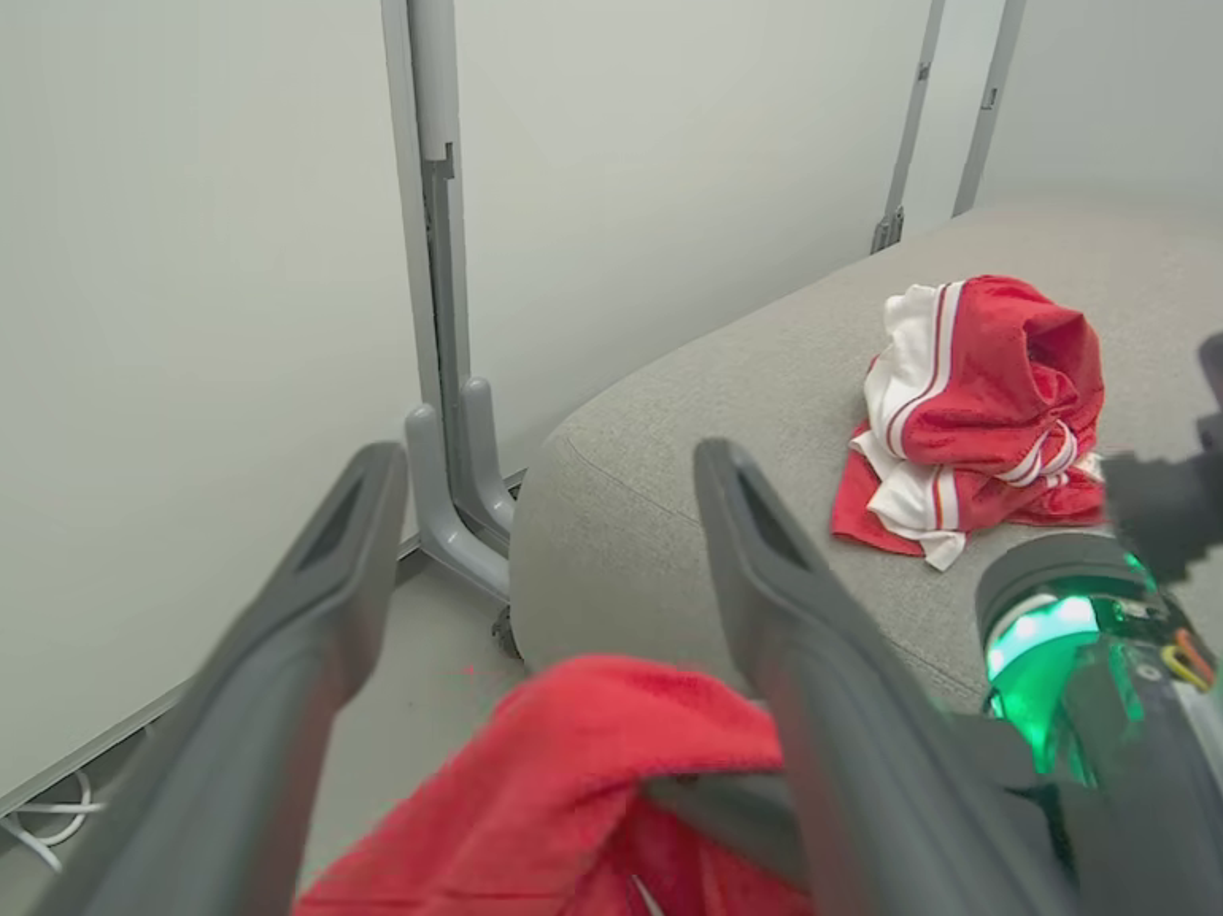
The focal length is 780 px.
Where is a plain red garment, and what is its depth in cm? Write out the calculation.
Position in the image: (974, 443)
Opposite edges: (968, 280), (968, 532)
Size in pixels = 532 - 280 = 252 px
Real size ~ 15.5 cm
Distance from the camera = focal length * real size / size in pixels = 780 * 15.5 / 252 = 48.0 cm
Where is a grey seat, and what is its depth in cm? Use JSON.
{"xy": [1165, 273], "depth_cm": 81.1}
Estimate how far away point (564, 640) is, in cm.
62.3
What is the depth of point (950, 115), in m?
1.405
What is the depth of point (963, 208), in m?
1.424
